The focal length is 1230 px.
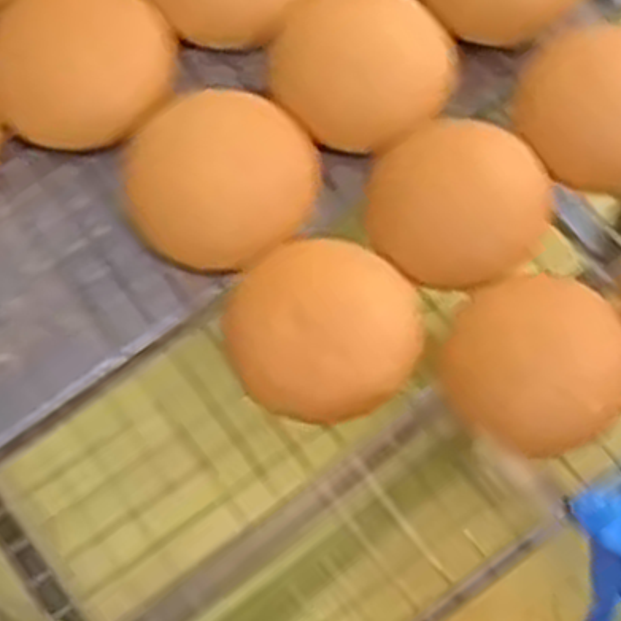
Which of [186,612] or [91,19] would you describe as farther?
[91,19]

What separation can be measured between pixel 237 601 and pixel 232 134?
23.8cm

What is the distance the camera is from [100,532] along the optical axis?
23.29 inches

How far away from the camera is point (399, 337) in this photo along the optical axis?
60.4 cm

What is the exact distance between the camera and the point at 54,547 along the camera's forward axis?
0.585 m

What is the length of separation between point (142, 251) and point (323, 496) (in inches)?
6.73

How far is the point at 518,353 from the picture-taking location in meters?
0.585

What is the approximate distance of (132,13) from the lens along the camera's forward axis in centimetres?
68.2

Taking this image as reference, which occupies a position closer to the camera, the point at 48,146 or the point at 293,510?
the point at 293,510

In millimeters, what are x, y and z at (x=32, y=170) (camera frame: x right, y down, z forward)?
(-149, -76, 671)

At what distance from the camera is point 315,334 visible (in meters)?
0.599

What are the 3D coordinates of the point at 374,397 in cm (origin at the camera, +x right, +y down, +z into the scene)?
(3.2, 4.3, 60.5)

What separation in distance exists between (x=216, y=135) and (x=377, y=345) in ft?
0.472

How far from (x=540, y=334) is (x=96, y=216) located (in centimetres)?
24.9

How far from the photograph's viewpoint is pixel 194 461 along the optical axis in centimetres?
61.4

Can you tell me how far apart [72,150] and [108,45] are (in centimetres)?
6.2

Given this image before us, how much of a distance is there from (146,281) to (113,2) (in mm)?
157

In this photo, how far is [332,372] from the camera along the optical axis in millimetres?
600

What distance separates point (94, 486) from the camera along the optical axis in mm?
599

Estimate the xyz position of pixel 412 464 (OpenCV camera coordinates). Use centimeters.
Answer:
(5.0, 7.6, 60.5)

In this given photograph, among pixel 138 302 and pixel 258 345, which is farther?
pixel 138 302
